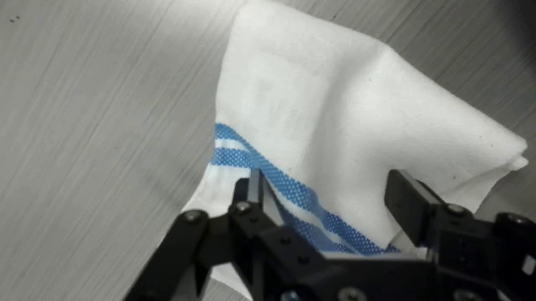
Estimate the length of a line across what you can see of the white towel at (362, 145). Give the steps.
Actual span ≈ 15.3 cm
Opposite edges: (216, 101), (493, 185)
Span in the image = √((493 − 216)² + (185 − 101)²) = 289 px
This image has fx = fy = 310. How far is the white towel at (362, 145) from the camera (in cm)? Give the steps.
Distance = focal length × actual span / span in the image = 310 × 15.3 / 289 = 16.4 cm
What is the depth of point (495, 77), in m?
0.16
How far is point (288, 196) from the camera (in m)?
0.15
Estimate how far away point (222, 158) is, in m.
0.17
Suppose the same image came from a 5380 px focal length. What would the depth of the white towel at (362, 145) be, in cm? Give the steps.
Distance = focal length × actual span / span in the image = 5380 × 15.3 / 289 = 284.8 cm
